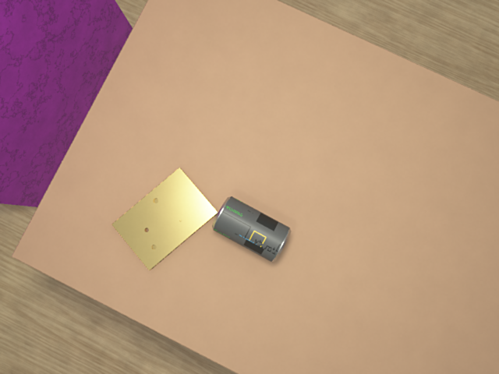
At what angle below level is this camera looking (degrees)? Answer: 84 degrees
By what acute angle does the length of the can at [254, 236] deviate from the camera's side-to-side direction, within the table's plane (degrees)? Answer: 28 degrees
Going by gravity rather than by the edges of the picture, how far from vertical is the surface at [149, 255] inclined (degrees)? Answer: 90 degrees
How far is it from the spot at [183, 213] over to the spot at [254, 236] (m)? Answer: 0.14 metres
